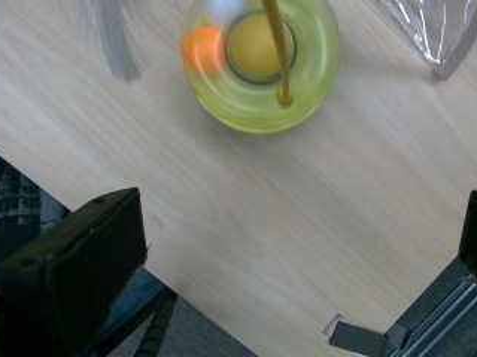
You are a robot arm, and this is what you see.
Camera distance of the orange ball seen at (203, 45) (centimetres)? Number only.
16.8
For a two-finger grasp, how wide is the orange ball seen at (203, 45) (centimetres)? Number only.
2.2
